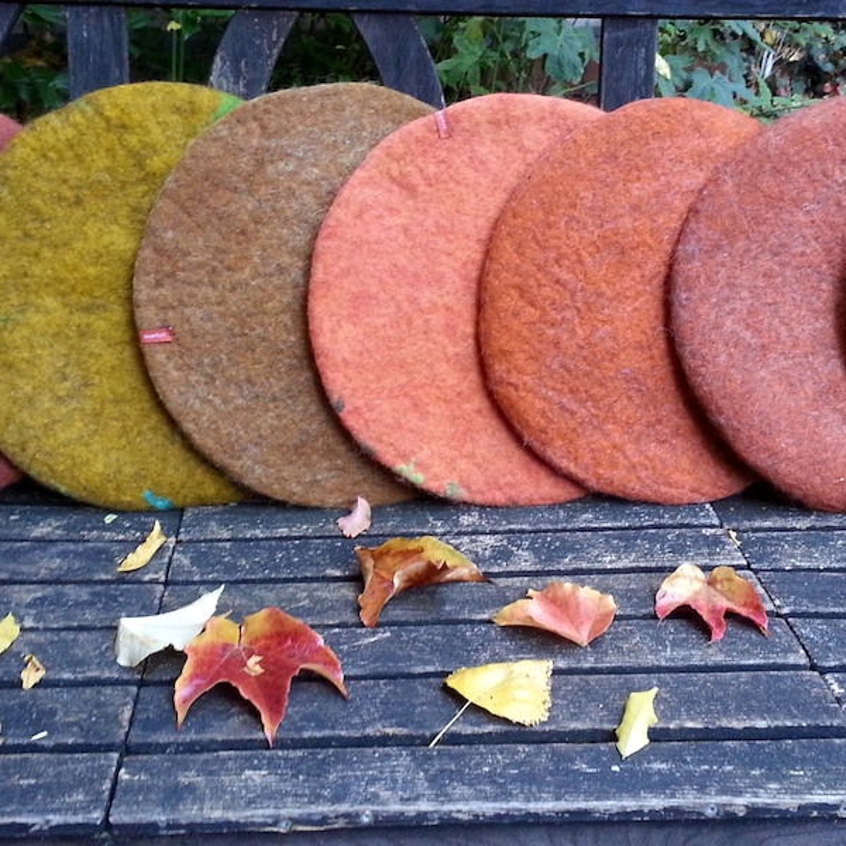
> The round felted seat cushion near (x=261, y=291) length? A rough figure will do.
approximately 331 millimeters
> For this image, determine the depth of the weathered wood slat near (x=471, y=546). A rough figure will do.
approximately 1140 millimeters
> wondering how long the weathered wood slat near (x=471, y=546) is
A rough figure will do.
approximately 458 millimeters
